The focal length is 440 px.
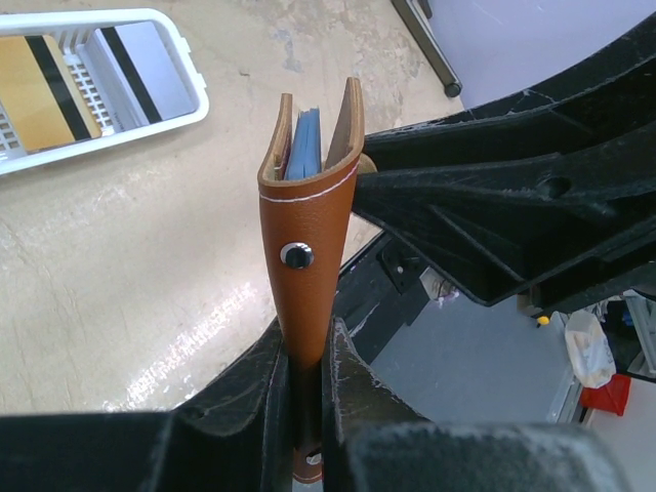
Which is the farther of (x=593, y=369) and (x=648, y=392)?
(x=648, y=392)

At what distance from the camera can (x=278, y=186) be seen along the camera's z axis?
8.2 cm

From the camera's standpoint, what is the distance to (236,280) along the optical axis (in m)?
0.463

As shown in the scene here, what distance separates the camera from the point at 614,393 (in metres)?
2.698

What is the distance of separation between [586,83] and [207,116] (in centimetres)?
39.2

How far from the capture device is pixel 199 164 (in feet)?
1.485

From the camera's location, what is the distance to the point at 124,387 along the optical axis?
1.242 feet

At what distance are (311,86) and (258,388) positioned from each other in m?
0.537

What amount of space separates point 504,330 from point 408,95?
44.1 cm

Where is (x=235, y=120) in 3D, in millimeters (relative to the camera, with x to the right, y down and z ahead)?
(-102, -138, 488)

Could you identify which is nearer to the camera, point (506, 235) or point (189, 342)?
point (506, 235)

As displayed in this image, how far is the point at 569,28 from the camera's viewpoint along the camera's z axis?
649 mm

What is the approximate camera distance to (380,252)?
1.963 feet

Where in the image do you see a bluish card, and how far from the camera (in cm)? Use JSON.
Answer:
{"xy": [306, 145], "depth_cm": 10.3}

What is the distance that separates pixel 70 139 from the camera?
0.346 meters

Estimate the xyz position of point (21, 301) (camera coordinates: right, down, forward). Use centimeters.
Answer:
(-23.7, 4.3, 34.0)

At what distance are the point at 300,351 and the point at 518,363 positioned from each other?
79.6 centimetres

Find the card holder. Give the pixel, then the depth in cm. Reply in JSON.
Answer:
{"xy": [308, 220], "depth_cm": 8.6}

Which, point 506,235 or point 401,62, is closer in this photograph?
point 506,235
